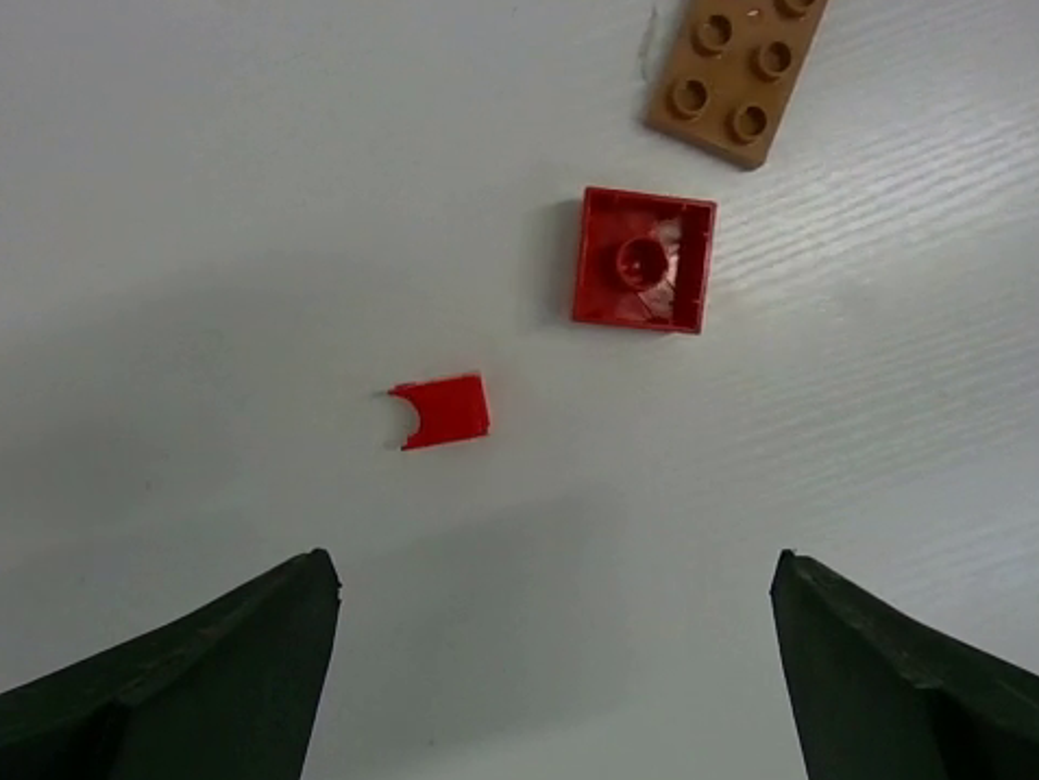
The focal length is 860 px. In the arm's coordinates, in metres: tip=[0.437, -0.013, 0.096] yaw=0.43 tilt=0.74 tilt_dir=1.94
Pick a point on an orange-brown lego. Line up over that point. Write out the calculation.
Orange-brown lego: pixel (743, 42)
Spot straight below the gripper: (546, 495)
Error right in the picture ≈ 0.049 m
Error up in the picture ≈ 0.115 m
Picture right, in the arm's axes = (cos(yaw), sin(yaw)) = (cos(0.43), sin(0.43)) = (0.909, 0.417)
Picture up, in the arm's axes = (-sin(yaw), cos(yaw)) = (-0.417, 0.909)
Move = error right × picture right + error up × picture up = 0.049 × (0.909, 0.417) + 0.115 × (-0.417, 0.909) = (-0.003, 0.125) m
New position = tip + move = (0.437, -0.013) + (-0.003, 0.125) = (0.434, 0.112) m
Distance to move = √((-0.003)² + 0.125²) = 0.125 m
Lined up to begin with (within 0.02 m)? 0.125 ≥ 0.02, so no
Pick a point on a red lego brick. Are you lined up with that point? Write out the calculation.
Red lego brick: pixel (648, 245)
Spot straight below the gripper: (546, 495)
Error right in the picture ≈ 0.025 m
Error up in the picture ≈ 0.064 m
Picture right, in the arm's axes = (cos(yaw), sin(yaw)) = (cos(0.43), sin(0.43)) = (0.909, 0.417)
Picture up, in the arm's axes = (-sin(yaw), cos(yaw)) = (-0.417, 0.909)
Move = error right × picture right + error up × picture up = 0.025 × (0.909, 0.417) + 0.064 × (-0.417, 0.909) = (-0.004, 0.069) m
New position = tip + move = (0.437, -0.013) + (-0.004, 0.069) = (0.433, 0.056) m
Distance to move = √((-0.004)² + 0.069²) = 0.069 m
Lined up (within 0.02 m)? 0.069 ≥ 0.02, so no
